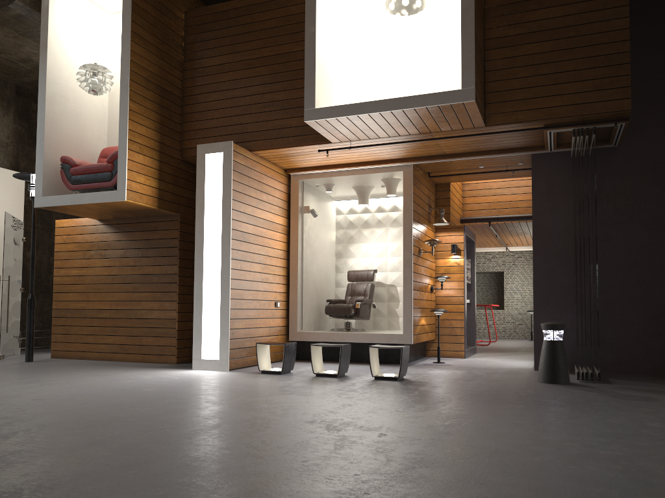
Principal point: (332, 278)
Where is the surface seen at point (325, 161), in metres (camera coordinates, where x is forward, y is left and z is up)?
(8.68, 0.11, 1.76)

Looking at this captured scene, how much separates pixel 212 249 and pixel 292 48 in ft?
9.95

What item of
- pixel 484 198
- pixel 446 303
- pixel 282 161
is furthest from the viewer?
pixel 484 198

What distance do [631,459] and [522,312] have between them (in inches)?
566

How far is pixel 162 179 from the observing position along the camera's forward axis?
8.21 meters

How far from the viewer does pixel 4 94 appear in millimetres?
10736

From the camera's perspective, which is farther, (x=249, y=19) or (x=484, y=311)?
(x=484, y=311)

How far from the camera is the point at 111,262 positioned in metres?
9.00

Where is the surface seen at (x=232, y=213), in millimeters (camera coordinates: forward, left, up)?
(7725, 1339, 862)

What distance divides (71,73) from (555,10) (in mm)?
6750

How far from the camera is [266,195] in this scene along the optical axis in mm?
8629

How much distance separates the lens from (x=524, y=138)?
7.48m

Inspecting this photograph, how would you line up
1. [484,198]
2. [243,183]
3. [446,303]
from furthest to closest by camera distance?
1. [484,198]
2. [446,303]
3. [243,183]

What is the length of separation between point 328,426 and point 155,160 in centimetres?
544

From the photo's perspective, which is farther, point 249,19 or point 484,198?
point 484,198

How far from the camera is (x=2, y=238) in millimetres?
9821

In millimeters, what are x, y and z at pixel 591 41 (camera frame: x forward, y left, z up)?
(6620, -2986, 2719)

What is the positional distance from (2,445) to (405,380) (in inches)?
169

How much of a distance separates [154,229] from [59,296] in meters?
2.12

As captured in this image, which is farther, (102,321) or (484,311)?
(484,311)

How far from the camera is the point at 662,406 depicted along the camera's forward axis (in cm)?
495

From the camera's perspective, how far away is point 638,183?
762cm

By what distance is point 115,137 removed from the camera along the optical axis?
915 centimetres
